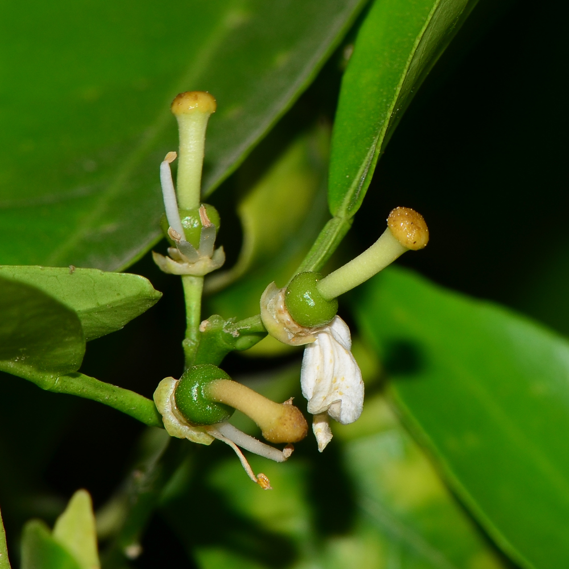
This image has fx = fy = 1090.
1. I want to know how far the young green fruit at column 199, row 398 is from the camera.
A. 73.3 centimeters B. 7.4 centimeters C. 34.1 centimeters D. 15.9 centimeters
B. 7.4 centimeters
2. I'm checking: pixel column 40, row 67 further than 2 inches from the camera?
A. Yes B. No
A. Yes
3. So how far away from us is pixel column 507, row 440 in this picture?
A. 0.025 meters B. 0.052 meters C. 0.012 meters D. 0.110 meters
D. 0.110 meters
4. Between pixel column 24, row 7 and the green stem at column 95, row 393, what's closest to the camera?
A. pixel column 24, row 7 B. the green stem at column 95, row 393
B. the green stem at column 95, row 393
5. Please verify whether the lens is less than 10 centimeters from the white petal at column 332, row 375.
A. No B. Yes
B. Yes
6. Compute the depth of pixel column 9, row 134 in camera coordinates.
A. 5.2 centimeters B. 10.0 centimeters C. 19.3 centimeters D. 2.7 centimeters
B. 10.0 centimeters
